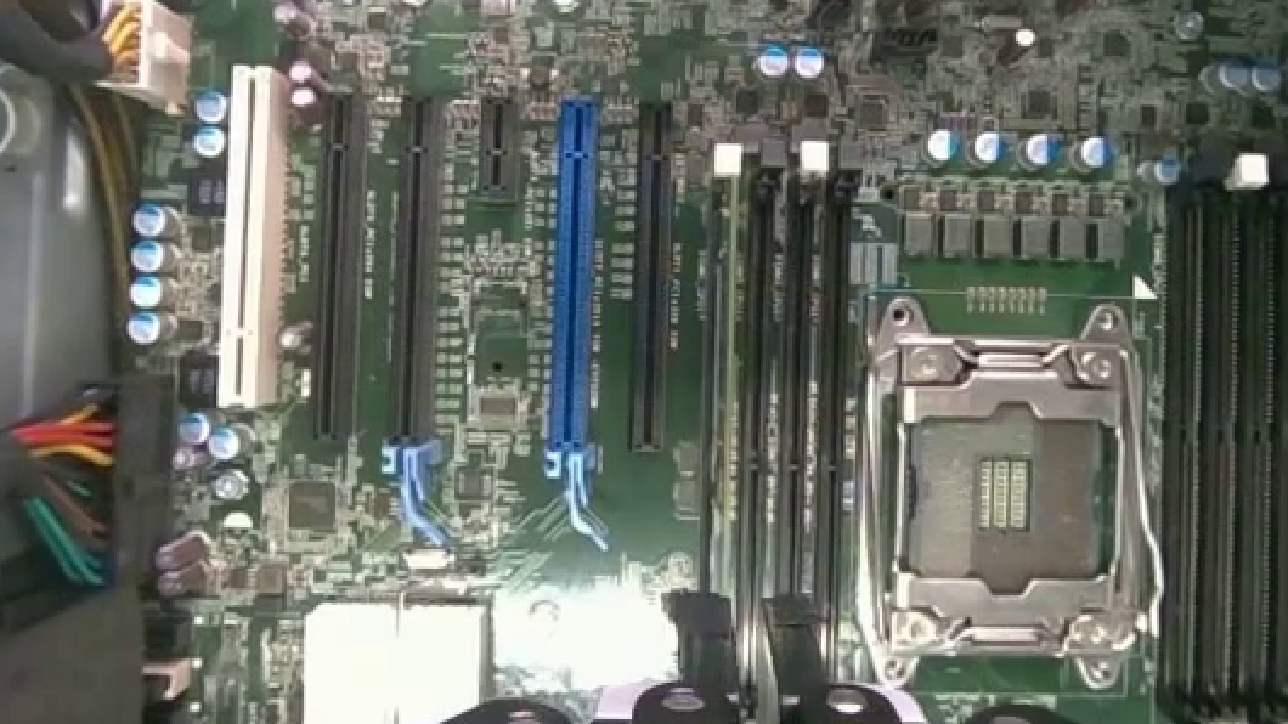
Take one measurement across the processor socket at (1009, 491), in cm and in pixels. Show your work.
Real size: about 8.3 cm
Edges: (1005, 654), (1013, 339)
Apparent size = sqrt((1013 - 1005)^2 + (654 - 339)^2) = 315 px
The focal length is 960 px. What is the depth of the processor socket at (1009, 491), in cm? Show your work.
Depth = focal length * real size / apparent size = 960 * 8.3 / 315 = 25.3 cm
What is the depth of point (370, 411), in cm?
25.0
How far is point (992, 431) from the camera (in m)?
0.253
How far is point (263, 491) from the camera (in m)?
0.249
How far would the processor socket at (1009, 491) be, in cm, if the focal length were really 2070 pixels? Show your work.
Depth = focal length * real size / apparent size = 2070 * 8.3 / 315 = 54.5 cm
